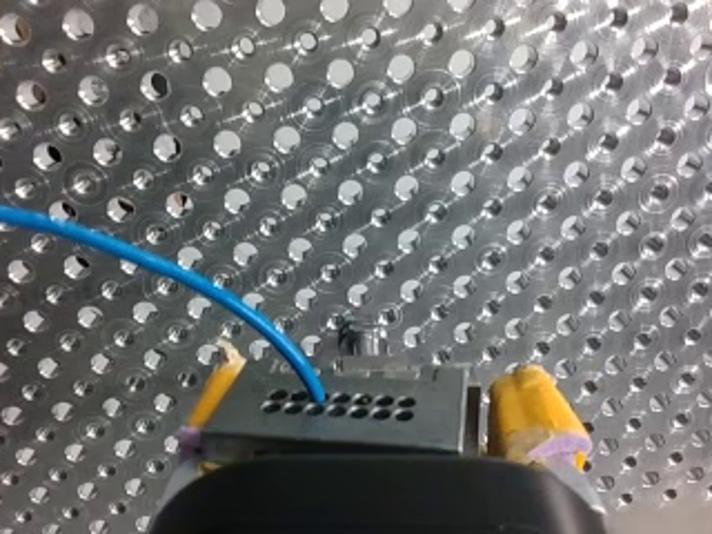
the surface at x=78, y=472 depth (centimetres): 28.0
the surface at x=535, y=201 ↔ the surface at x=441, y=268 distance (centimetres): 4.2
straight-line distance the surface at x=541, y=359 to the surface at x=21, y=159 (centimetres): 20.5
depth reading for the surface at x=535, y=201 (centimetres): 24.2
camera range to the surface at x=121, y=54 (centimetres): 22.0
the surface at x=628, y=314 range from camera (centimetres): 26.1
